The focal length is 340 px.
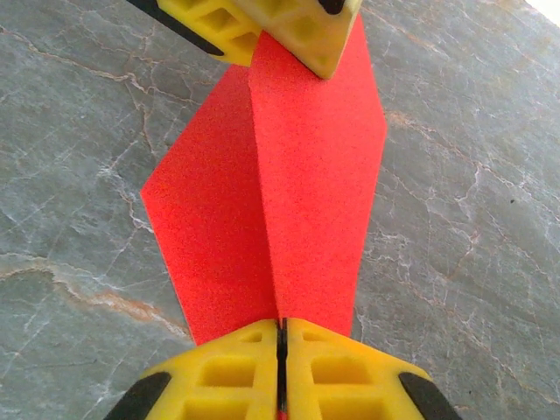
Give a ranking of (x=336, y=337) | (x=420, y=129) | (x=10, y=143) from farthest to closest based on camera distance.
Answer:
(x=420, y=129)
(x=10, y=143)
(x=336, y=337)

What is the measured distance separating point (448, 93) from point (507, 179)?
2.94 inches

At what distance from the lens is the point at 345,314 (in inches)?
5.31

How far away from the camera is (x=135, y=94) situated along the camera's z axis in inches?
6.18

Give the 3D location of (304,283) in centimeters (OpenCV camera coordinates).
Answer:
(0.7, 2.7, 12.2)

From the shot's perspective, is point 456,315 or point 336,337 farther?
point 456,315

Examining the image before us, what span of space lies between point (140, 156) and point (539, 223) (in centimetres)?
23.0

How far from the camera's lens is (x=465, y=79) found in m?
0.265

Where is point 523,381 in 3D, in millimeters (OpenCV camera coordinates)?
(108, 78, 152)

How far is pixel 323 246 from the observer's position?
0.126 metres

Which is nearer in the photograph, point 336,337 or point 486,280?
point 336,337

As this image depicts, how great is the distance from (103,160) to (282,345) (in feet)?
0.342

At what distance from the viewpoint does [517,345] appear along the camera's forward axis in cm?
16.0

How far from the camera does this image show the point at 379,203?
0.571 ft

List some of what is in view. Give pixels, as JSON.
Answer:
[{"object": "paper", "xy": [290, 175]}]

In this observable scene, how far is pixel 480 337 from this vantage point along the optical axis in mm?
156

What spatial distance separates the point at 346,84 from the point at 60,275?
0.114 meters

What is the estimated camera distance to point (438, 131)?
220 millimetres
